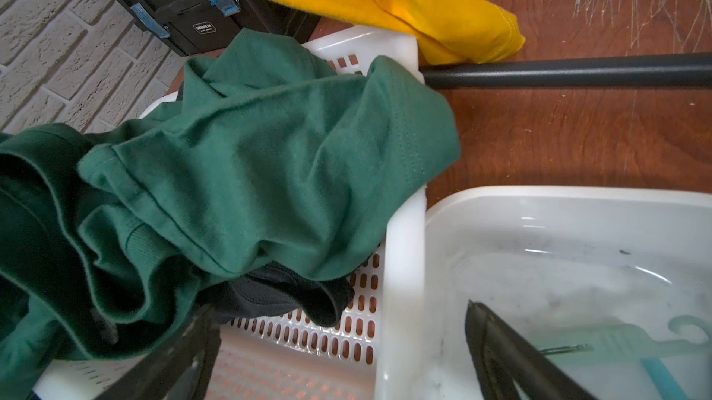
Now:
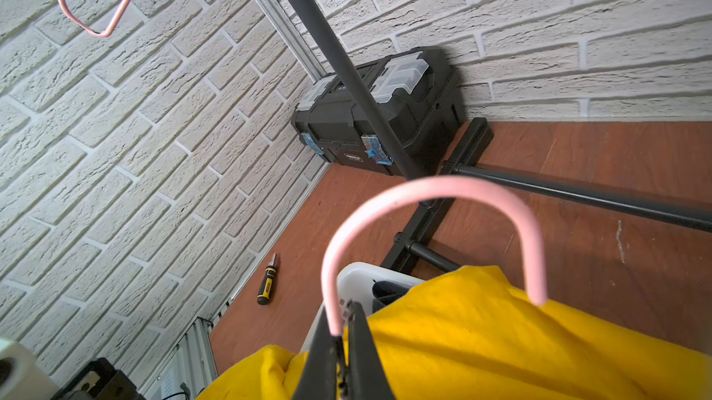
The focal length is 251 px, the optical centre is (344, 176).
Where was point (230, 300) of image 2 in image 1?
hidden
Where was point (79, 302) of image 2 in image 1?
out of view
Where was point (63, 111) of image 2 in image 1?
out of view
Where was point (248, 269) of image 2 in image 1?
hidden
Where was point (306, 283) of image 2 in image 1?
hidden
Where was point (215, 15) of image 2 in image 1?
out of view
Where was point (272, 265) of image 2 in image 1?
hidden
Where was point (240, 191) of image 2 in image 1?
[51, 93]
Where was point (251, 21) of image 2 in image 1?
out of view
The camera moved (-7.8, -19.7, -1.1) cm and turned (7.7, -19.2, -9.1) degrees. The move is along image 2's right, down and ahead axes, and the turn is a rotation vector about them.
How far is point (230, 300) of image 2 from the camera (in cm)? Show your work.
Same point in image 1: hidden, so can't triangulate
Estimated depth ≈ 69.6 cm
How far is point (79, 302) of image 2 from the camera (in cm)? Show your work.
Same point in image 1: out of view, so can't triangulate
Estimated depth ≈ 55.2 cm
